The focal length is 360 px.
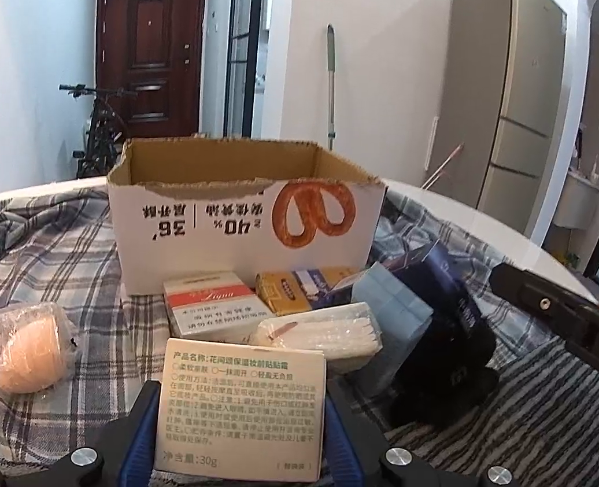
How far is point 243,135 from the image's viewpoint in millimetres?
2619

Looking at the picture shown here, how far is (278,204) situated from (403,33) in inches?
71.03

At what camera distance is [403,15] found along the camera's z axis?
152.8 cm

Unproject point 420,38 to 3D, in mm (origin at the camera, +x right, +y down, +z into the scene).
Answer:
(691, -1118, 1619)

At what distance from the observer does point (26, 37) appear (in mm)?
1159

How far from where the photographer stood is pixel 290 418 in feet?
0.31

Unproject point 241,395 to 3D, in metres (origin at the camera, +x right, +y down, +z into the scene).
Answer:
(-0.016, 0.044, 0.095)

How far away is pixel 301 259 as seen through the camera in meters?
0.29

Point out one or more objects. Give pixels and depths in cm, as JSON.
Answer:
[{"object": "cream box", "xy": [241, 415], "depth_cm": 9.2}, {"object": "yellow box", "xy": [288, 288], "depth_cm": 26.2}, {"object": "wrapped ball", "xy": [25, 354], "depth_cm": 14.3}, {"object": "white packet", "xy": [322, 336], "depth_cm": 15.3}, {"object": "red box", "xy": [209, 312], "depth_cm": 20.2}, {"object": "carton", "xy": [241, 217], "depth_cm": 25.6}]

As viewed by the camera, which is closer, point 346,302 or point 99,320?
point 346,302

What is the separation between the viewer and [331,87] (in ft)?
5.17

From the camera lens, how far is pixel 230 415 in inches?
3.60

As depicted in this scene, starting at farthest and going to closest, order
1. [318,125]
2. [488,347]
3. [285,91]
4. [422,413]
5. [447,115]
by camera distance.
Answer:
[447,115] > [318,125] > [285,91] > [488,347] > [422,413]

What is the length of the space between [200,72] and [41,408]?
4.18 meters

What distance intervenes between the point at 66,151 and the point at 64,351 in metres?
2.62

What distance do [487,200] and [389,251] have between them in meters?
1.59

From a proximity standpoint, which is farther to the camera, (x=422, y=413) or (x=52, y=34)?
(x=52, y=34)

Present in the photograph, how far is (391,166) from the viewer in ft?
6.30
